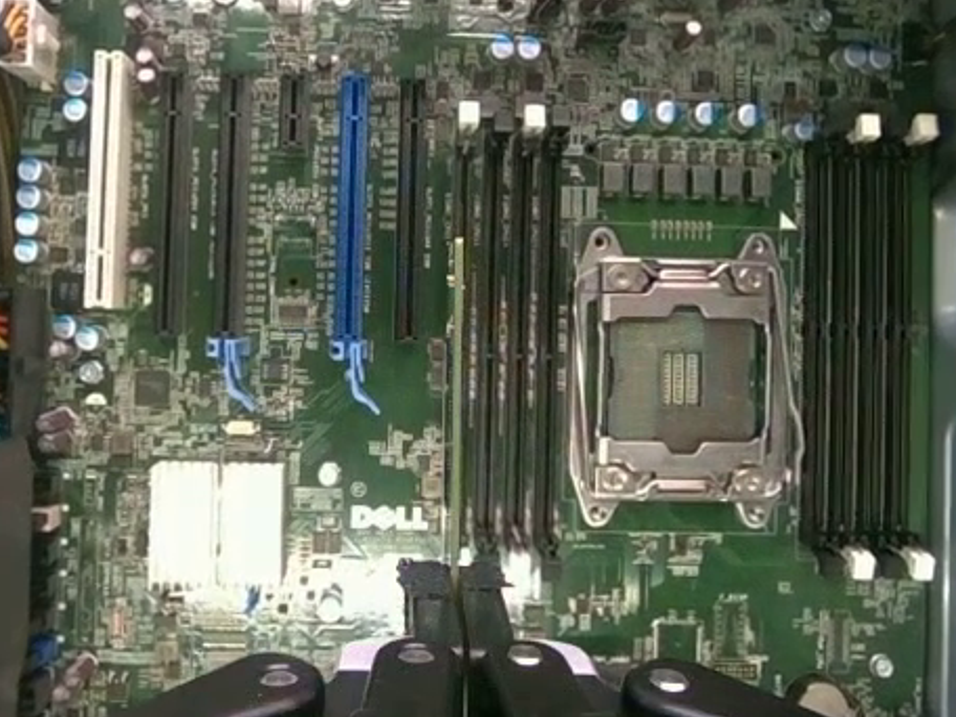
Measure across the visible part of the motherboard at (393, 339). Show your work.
True size ≈ 30.2 cm
Edge pixels: (55, 339), (925, 339)
Size in the image = 925 − 55 = 870 px
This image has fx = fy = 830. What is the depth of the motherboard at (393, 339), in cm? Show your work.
Depth = focal length × true size / size in the image = 830 × 30.2 / 870 = 28.8 cm
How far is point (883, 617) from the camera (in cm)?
28.8
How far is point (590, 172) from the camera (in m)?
0.289
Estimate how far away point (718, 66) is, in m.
0.292
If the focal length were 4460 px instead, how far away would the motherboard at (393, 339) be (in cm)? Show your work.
Depth = focal length × true size / size in the image = 4460 × 30.2 / 870 = 154.8 cm
